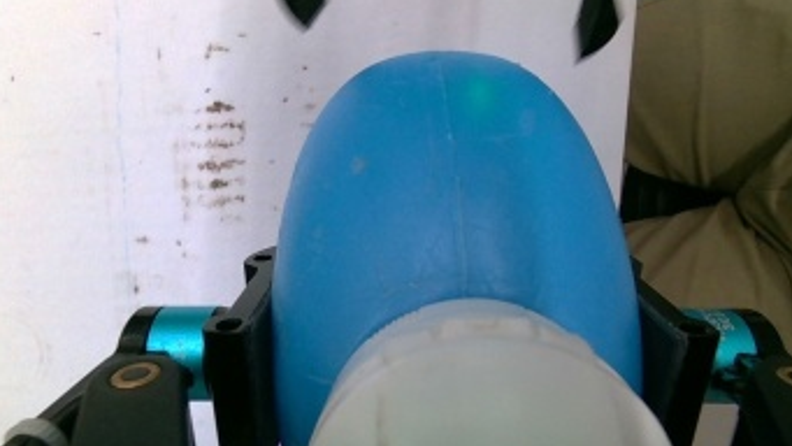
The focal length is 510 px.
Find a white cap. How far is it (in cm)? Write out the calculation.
Location: (488, 444)
Endpoints: (319, 423), (658, 423)
Size in pixels = 658 - 319 = 339 px
True size: about 4.1 cm
Depth = focal length * true size / size in pixels = 510 * 4.1 / 339 = 6.2 cm
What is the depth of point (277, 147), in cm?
30.1
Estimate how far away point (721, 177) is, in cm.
44.9
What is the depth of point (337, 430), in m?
0.06
